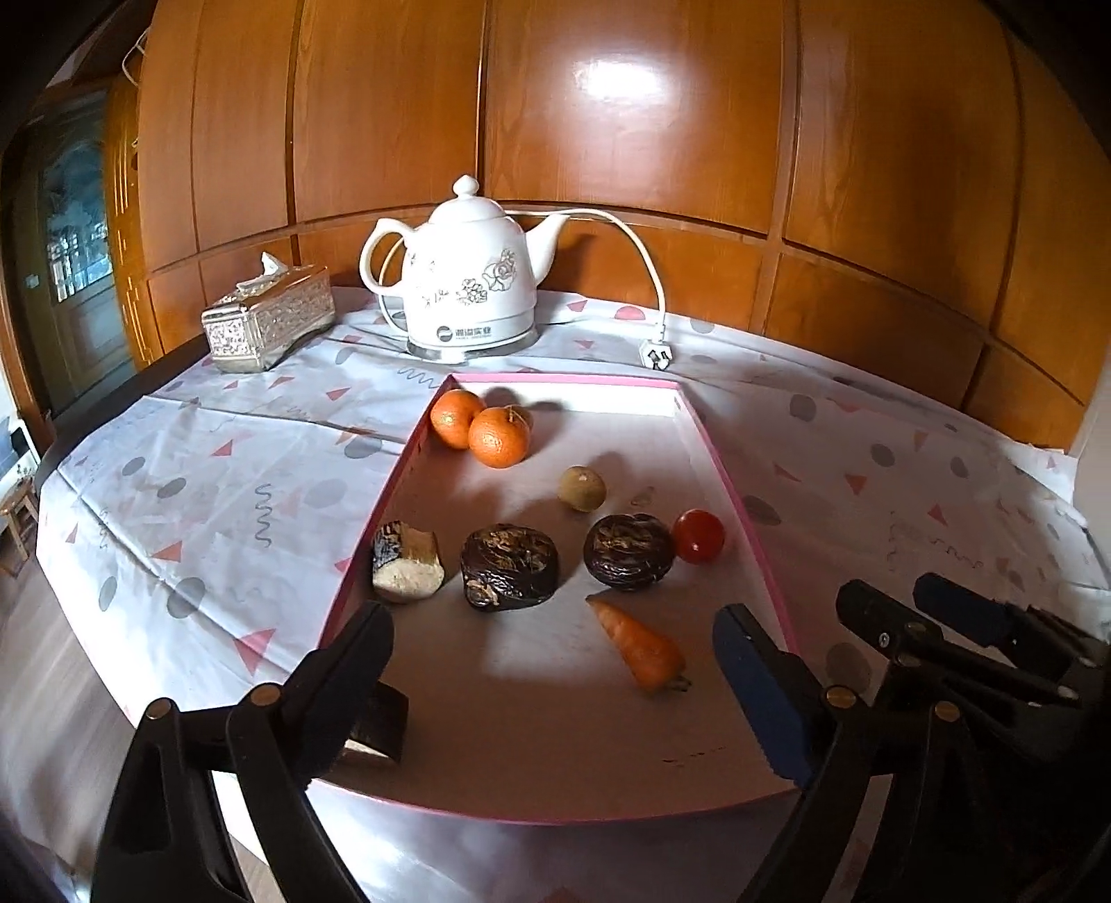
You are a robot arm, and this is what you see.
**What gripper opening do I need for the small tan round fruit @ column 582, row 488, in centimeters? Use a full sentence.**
The physical width of the small tan round fruit @ column 582, row 488 comes out to 2.8 cm.

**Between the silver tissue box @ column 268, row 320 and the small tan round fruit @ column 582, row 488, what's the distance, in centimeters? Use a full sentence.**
From the silver tissue box @ column 268, row 320 to the small tan round fruit @ column 582, row 488 it is 44.8 cm.

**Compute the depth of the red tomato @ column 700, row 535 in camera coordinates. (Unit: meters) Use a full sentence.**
From the viewpoint of this photo, the red tomato @ column 700, row 535 is 0.203 m away.

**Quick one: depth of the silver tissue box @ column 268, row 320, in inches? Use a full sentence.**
The silver tissue box @ column 268, row 320 has a depth from the camera of 16.0 in.

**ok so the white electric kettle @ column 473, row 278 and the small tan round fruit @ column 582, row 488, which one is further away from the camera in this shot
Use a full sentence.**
Of the pair the white electric kettle @ column 473, row 278 and the small tan round fruit @ column 582, row 488, the one farther out is the white electric kettle.

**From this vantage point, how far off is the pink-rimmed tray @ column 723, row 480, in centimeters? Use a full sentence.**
In this image, the depth of the pink-rimmed tray @ column 723, row 480 is roughly 23.2 cm.

